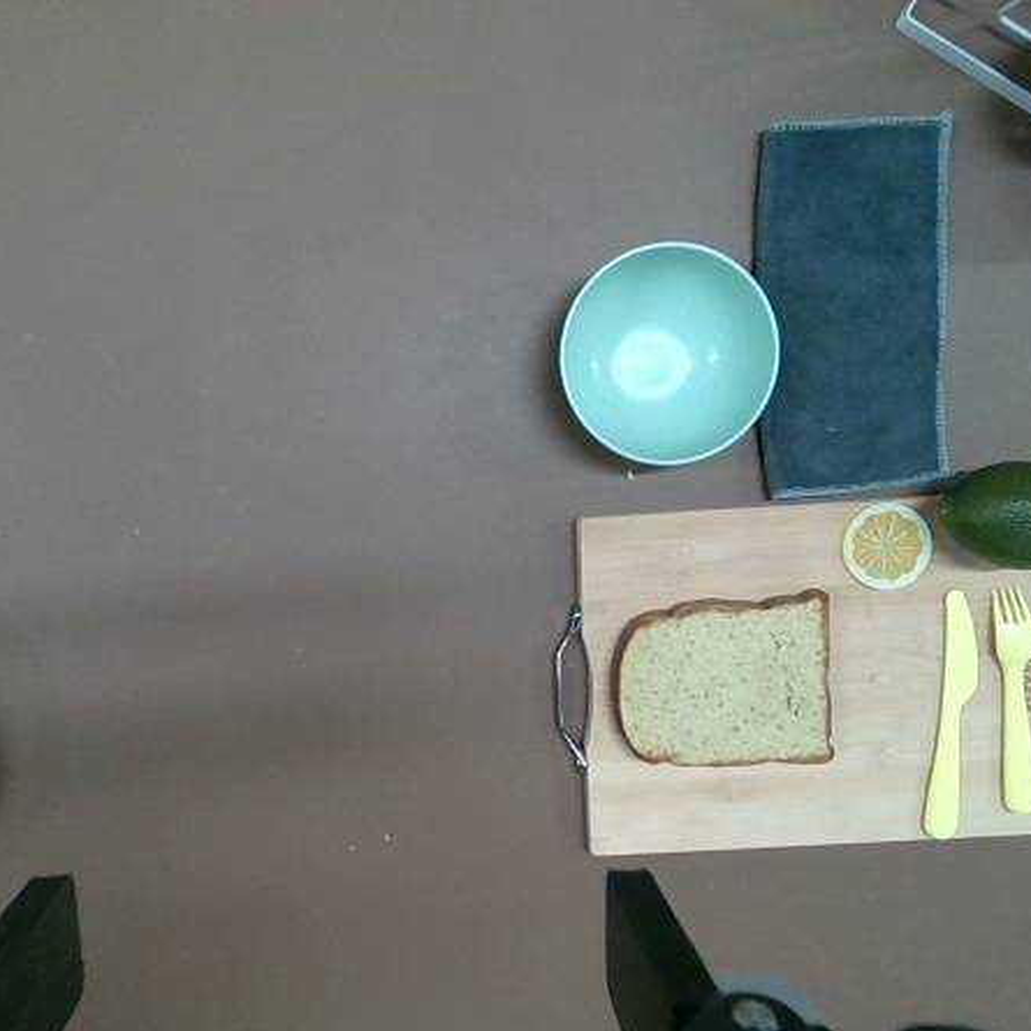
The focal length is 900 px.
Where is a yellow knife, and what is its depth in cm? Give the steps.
Location: (962, 661)
Edges: (940, 838), (966, 596)
Size in the image = sqrt((966 - 940)^2 + (838 - 596)^2) = 243 px
Physical size ≈ 16.9 cm
Depth = focal length * physical size / size in the image = 900 * 16.9 / 243 = 62.6 cm
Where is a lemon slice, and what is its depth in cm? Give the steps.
Location: (886, 543)
Edges: (856, 578), (918, 515)
Size in the image = sqrt((918 - 856)^2 + (578 - 515)^2) = 88 px
Physical size ≈ 5.7 cm
Depth = focal length * physical size / size in the image = 900 * 5.7 / 88 = 58.3 cm
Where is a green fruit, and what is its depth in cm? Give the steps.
Location: (1025, 515)
Edges: (1019, 462), (1019, 566)
Size in the image = 566 - 462 = 104 px
Physical size ≈ 6.4 cm
Depth = focal length * physical size / size in the image = 900 * 6.4 / 104 = 55.4 cm
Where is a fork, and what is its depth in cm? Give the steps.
Location: (1013, 624)
Edges: (1012, 586), (1026, 811)
Size in the image = sqrt((1026 - 1012)^2 + (811 - 586)^2) = 225 px
Physical size ≈ 15.6 cm
Depth = focal length * physical size / size in the image = 900 * 15.6 / 225 = 62.4 cm
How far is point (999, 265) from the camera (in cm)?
58.4
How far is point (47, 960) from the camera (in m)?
0.14
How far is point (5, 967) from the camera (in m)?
0.12
